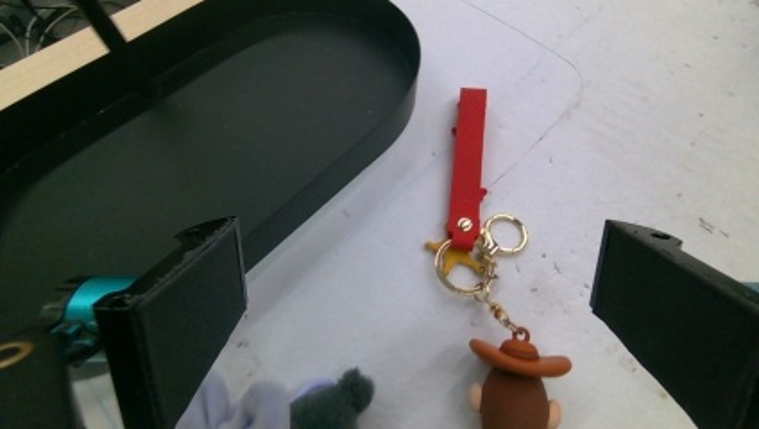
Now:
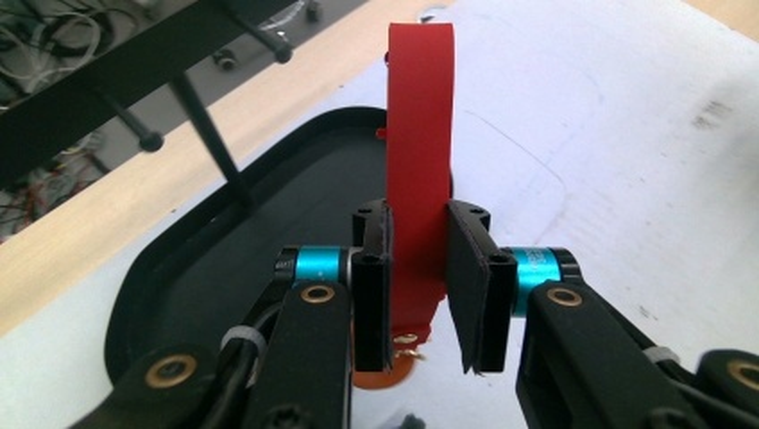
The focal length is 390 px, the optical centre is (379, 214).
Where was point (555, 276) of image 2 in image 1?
on the gripper
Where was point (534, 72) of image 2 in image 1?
out of view
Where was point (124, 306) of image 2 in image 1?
out of view
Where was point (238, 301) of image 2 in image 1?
[118, 208]
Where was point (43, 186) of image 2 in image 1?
hidden
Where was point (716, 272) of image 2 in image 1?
out of view
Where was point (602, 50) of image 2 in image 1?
out of view
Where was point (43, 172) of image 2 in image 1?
hidden
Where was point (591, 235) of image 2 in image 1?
[620, 128]
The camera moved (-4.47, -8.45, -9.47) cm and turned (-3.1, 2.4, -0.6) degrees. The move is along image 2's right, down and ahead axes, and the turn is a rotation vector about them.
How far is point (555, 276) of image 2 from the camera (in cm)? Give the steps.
Same point in image 1: it moves with the camera, so can't triangulate
Depth ≈ 7.8 cm
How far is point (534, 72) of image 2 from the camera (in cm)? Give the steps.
Same point in image 1: out of view, so can't triangulate
Depth ≈ 41.6 cm
